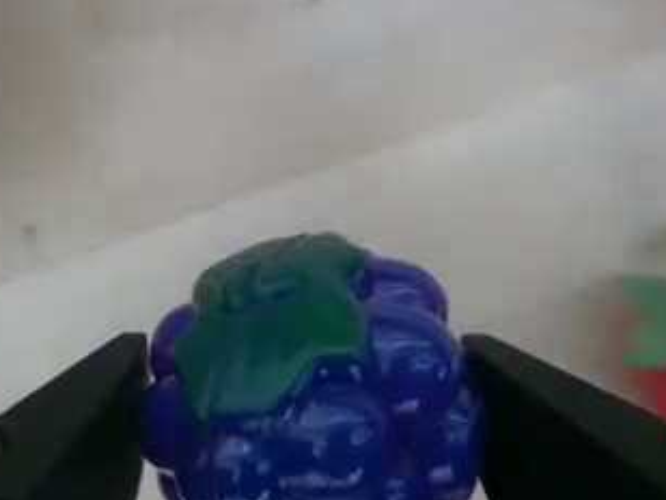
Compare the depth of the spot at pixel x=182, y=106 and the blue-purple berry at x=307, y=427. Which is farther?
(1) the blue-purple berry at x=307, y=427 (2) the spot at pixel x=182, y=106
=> 2
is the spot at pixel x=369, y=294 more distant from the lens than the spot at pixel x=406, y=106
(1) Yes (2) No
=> 2
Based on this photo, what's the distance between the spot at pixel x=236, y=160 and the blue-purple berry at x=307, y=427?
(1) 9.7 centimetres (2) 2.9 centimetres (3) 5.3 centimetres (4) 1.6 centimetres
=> 1
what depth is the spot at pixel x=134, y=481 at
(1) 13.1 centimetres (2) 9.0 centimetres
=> 2
